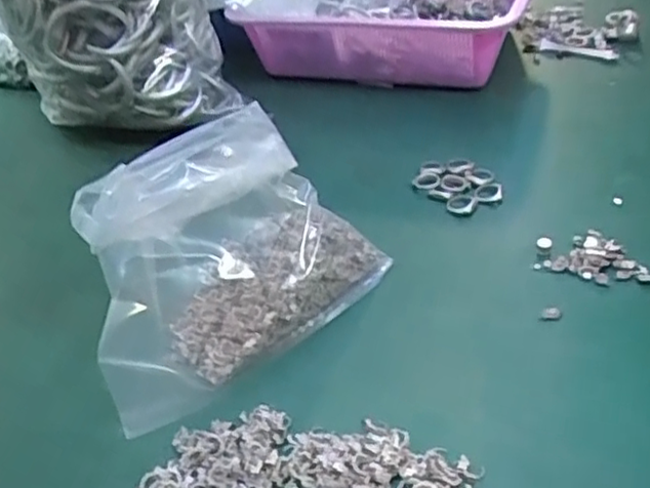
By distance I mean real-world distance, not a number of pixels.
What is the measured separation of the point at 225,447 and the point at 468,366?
0.156 m

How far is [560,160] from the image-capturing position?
55.8cm

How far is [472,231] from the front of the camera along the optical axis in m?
0.524

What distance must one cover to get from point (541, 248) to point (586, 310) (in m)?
0.058

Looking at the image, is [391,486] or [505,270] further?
[505,270]

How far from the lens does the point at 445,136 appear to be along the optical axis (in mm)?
595

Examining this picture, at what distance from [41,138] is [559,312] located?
1.761 feet

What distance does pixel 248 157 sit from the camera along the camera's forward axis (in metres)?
0.424

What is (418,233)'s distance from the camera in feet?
1.736

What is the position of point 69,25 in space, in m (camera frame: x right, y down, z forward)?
(-0.225, -0.192, 0.605)

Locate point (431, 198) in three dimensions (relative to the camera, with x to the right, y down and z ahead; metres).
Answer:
(0.086, -0.037, 0.559)

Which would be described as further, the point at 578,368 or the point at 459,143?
the point at 459,143

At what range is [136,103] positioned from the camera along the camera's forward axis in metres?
0.640

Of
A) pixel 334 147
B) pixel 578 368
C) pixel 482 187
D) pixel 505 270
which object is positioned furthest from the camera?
pixel 334 147

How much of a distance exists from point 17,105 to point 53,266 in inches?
13.57

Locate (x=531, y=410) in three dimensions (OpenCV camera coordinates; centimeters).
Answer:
(11.9, 9.6, 39.8)

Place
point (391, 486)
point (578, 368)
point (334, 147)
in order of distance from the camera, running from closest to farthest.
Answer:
1. point (391, 486)
2. point (578, 368)
3. point (334, 147)

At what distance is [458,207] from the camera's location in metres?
0.544

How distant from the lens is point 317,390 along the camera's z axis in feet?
1.387

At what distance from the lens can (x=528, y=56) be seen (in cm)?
68.5

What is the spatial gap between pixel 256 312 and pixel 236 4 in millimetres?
409

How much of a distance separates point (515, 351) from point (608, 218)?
0.140 m

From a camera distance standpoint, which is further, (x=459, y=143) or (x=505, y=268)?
(x=459, y=143)
